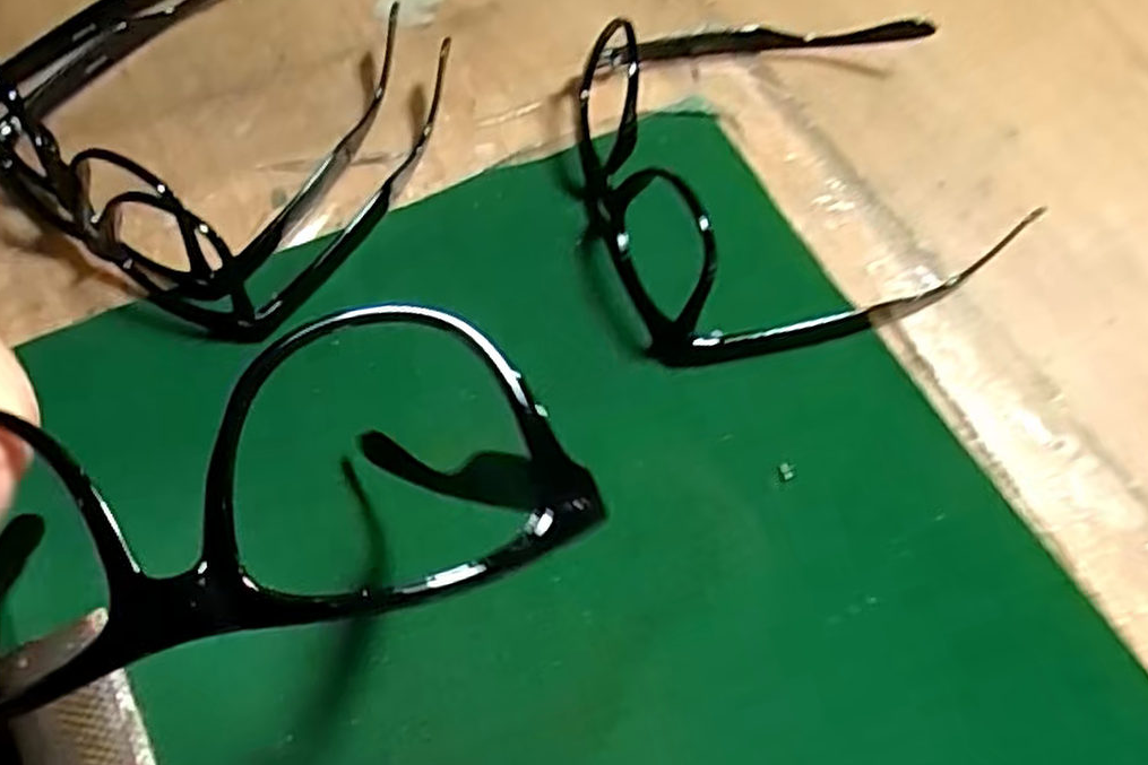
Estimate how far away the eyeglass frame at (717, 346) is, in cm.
35.3
